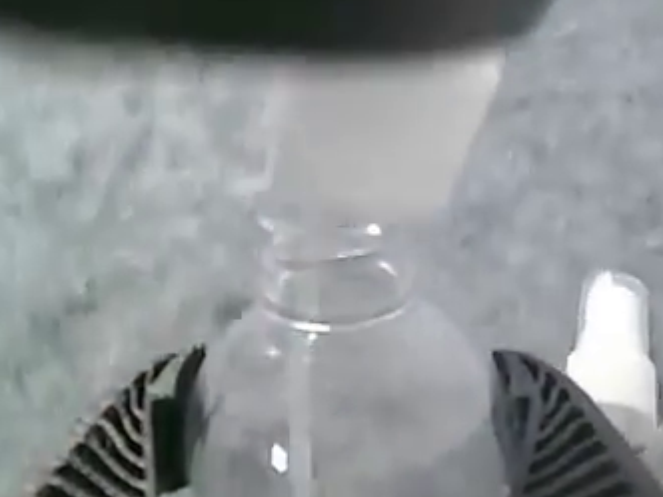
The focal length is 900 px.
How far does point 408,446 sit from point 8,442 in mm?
119

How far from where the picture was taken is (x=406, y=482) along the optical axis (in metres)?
0.129

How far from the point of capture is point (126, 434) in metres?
0.107

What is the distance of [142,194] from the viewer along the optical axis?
24.4cm

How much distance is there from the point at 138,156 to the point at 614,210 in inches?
5.27

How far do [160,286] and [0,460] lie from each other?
0.053 m

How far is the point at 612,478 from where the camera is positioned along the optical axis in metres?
0.098

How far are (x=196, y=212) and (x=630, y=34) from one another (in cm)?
15.3

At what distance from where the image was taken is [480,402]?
0.129 m

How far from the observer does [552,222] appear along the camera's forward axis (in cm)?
24.8

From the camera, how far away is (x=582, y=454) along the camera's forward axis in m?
0.103

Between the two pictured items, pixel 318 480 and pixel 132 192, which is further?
pixel 132 192

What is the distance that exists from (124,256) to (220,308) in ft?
0.095

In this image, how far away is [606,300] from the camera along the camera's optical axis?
23.2cm

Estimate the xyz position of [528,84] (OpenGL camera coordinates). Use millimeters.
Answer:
(61, 51, -273)

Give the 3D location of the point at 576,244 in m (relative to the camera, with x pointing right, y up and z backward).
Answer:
(0.067, 0.001, -0.245)

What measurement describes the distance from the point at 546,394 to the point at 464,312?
11.7 cm

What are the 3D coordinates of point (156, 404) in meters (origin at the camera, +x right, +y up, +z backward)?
(-0.021, -0.019, -0.112)

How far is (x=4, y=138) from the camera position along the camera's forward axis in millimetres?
252
